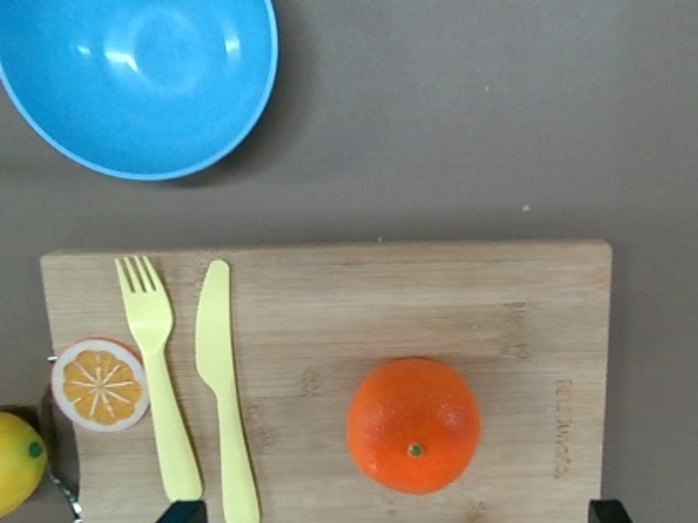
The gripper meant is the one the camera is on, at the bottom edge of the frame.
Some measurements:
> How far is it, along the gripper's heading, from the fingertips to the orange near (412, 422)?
17.2 centimeters
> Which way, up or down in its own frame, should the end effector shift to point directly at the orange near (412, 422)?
down
